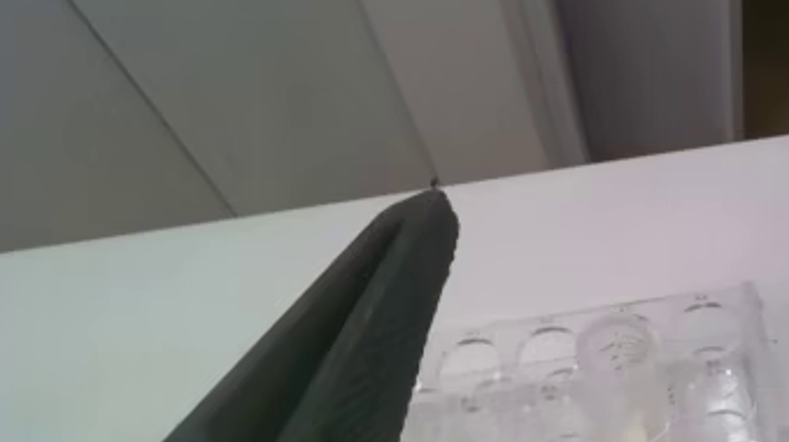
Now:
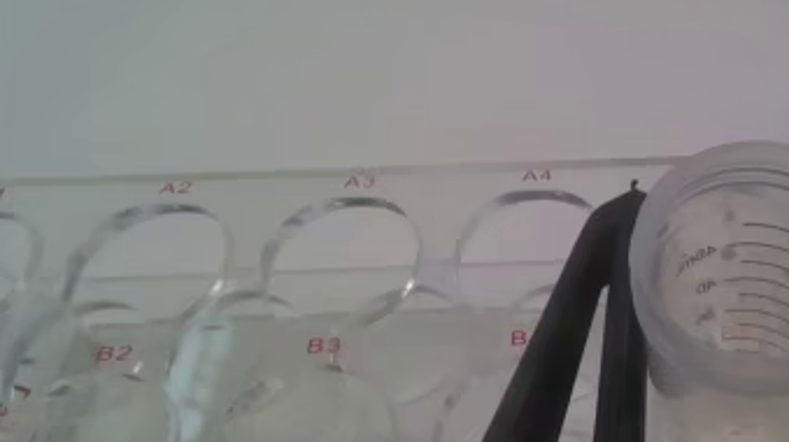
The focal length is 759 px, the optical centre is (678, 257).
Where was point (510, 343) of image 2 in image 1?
[546, 398]
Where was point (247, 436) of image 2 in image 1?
out of view
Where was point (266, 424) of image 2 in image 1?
out of view
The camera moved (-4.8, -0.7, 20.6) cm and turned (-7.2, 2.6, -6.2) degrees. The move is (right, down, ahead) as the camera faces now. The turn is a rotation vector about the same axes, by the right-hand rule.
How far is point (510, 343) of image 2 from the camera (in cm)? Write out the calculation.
Match in image 1: (546, 398)
Lens distortion: small
With the camera's turn undone = (546, 398) rotated by (7.2, -2.6, 6.2) degrees = (503, 285)
Shift in y = 285 - 343 = -58 px
Pixels from centre = 285 - 257 = 28 px
Depth = (focal length * move down - pixels from centre * move ahead) / shift = (759 * (-0.7) - 28 * 20.6) / (-58) = (-531.3 - 576.8) / (-58) = -1108.1 / (-58) = 19.1 cm
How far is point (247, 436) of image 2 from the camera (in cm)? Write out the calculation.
Match in image 1: out of view, so can't triangulate
Depth by eye ~ 17.7 cm
